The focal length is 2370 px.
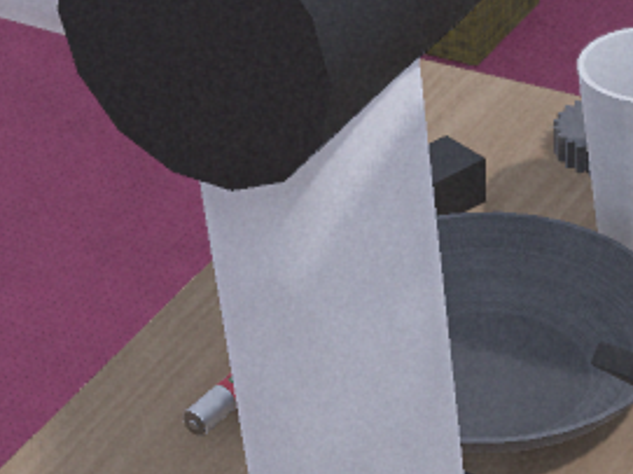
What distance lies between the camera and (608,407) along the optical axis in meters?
1.084

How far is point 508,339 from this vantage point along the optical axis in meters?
1.146

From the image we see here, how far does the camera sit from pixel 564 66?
271.8cm

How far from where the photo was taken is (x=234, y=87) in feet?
2.130

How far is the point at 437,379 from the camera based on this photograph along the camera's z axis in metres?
0.743

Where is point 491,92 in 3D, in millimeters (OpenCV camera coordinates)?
(98, -81, 1339)

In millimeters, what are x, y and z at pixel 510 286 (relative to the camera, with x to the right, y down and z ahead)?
(94, 24, 1170)

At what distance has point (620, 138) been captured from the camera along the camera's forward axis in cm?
114.5

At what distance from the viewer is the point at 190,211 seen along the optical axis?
2523 mm

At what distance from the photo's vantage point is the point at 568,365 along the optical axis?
3.700 feet

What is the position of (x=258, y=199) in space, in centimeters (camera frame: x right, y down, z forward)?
(-1.7, -1.1, 69.0)

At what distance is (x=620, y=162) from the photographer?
1.154 metres
